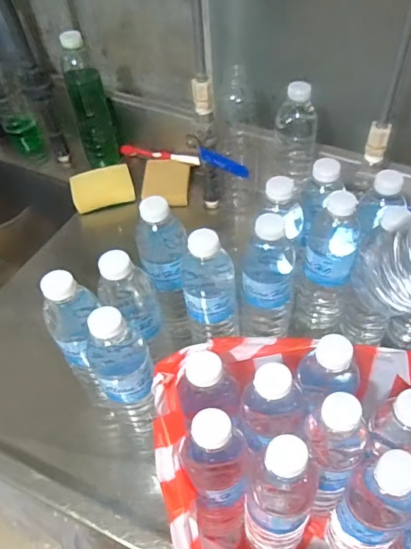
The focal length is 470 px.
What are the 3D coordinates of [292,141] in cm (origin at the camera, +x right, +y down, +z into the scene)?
(12.2, -17.6, 68.5)

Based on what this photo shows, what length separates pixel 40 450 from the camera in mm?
559

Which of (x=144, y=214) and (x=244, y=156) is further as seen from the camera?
(x=244, y=156)

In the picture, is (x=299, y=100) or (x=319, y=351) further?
(x=299, y=100)

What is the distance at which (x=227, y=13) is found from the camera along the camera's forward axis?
79.5 cm

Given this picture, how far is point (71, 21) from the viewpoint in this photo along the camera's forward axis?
1.001 m

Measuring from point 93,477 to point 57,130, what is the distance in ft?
1.999

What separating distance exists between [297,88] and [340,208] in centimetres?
22.3

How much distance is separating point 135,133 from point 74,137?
0.356 feet

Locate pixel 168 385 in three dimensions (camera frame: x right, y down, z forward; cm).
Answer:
(-3.3, 10.1, 41.9)

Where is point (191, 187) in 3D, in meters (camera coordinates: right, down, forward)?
(-0.021, -0.140, 0.854)

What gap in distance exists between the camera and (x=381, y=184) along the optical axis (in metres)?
0.539

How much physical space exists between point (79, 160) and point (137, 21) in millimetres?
254

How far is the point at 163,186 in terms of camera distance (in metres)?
0.852

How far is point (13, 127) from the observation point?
969mm

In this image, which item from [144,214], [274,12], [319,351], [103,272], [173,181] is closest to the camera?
[319,351]

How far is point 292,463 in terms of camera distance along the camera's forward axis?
333mm

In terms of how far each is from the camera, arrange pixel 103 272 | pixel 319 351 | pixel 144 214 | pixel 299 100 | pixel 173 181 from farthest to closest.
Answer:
pixel 173 181 → pixel 299 100 → pixel 144 214 → pixel 103 272 → pixel 319 351

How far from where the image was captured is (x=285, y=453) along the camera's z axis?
33.7cm

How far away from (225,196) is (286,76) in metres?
0.203

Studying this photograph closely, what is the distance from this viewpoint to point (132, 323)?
526 millimetres

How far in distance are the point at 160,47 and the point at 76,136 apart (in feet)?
0.700

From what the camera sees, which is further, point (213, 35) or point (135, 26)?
point (135, 26)
